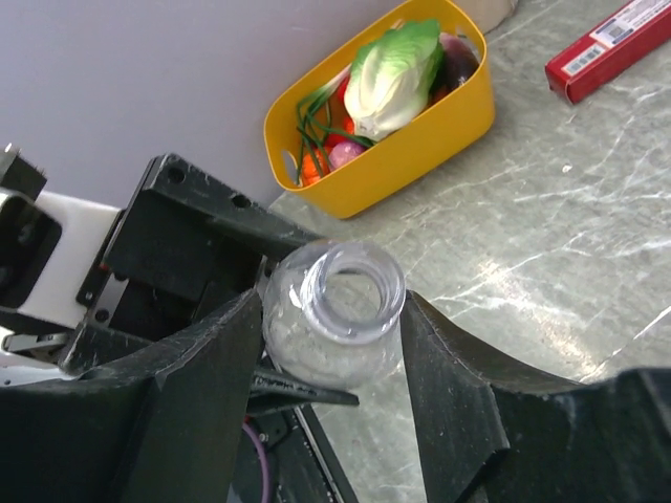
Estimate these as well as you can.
Is the claim 'the yellow basket seen at (448,126) is not on the right side of the photo' correct? Answer: No
From the camera's own point of view, is the yellow basket seen at (448,126) toward its right or left? Answer: Right
